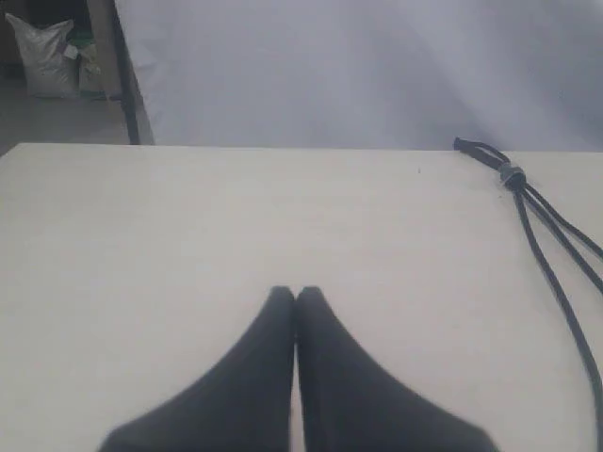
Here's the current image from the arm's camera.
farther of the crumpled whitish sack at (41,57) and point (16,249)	The crumpled whitish sack at (41,57).
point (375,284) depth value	41.6 cm.
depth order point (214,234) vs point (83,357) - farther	Point (214,234).
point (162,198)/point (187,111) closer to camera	Point (162,198).
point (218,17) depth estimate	88.3 cm.
